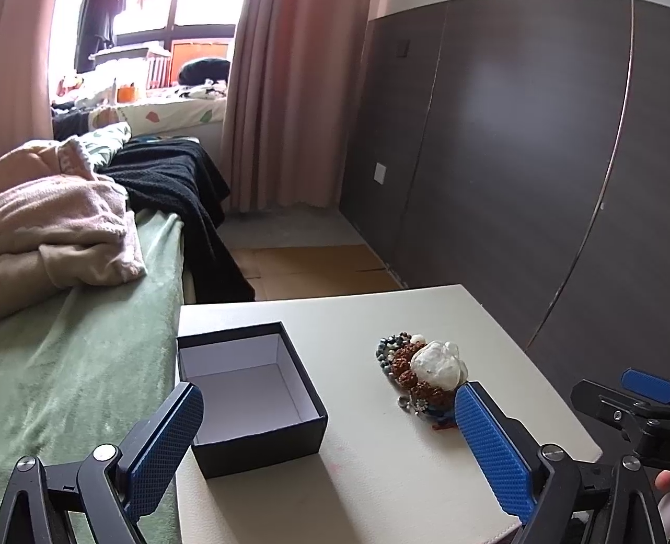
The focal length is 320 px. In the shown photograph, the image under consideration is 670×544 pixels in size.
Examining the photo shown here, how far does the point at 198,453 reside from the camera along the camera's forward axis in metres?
0.177

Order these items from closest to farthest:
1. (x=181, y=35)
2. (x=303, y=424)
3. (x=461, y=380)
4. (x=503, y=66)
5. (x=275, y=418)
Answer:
1. (x=303, y=424)
2. (x=275, y=418)
3. (x=461, y=380)
4. (x=503, y=66)
5. (x=181, y=35)

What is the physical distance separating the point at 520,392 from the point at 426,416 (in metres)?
0.138

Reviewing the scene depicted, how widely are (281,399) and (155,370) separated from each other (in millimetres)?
142

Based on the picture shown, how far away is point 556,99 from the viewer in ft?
1.851

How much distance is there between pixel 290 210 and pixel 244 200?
0.309 m

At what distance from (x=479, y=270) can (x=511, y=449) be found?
2.997 ft

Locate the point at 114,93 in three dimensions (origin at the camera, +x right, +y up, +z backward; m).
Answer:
(-1.151, 0.977, -1.212)

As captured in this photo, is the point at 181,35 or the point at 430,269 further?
the point at 181,35

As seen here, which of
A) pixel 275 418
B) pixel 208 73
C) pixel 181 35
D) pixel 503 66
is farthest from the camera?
pixel 181 35

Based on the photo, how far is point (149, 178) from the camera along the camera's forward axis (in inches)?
25.02

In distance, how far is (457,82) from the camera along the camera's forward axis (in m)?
0.881

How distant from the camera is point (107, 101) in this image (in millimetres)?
1463

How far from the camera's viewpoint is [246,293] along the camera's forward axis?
0.998m

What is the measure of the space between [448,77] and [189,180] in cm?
90.2

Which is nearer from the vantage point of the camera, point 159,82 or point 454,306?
point 454,306

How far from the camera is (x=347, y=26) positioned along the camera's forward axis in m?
1.254

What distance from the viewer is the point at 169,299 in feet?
1.331

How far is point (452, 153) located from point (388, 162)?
0.423 meters

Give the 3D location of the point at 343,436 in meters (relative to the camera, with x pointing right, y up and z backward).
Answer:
(0.008, -0.148, -0.263)

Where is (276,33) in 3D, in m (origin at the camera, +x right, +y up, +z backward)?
(-0.262, 1.123, -1.180)

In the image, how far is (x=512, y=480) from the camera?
0.062 meters

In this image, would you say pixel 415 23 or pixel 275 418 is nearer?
pixel 275 418
